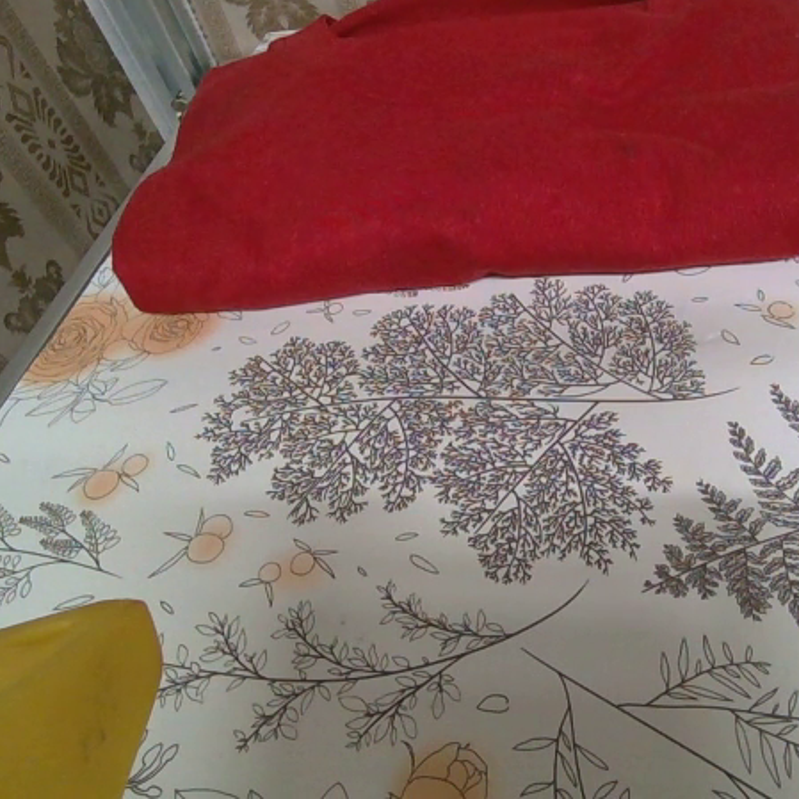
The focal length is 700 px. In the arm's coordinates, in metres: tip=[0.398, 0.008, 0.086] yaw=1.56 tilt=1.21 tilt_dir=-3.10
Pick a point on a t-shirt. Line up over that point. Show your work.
T-shirt: pixel (499, 123)
Where the gripper would land: (548, 762)
Gap right in the image: about -0.002 m
Gap up in the image: about 0.187 m
Image right, in the arm's axes = (cos(yaw), sin(yaw)) = (cos(1.56), sin(1.56)) = (0.011, 1.000)
Image up, in the arm's axes = (-sin(yaw), cos(yaw)) = (-1.000, 0.011)
Move = gap right * image right + gap up * image up = -0.002 * (0.011, 1.000) + 0.187 * (-1.000, 0.011) = (-0.187, 0.000) m
Target = tip + move = (0.398, 0.008) + (-0.187, 0.000) = (0.211, 0.008) m
Distance to move = sqrt((-0.187)^2 + 0.000^2) = 0.187 m
Already lined up (within 0.02 m)? 0.187 >= 0.02, so no
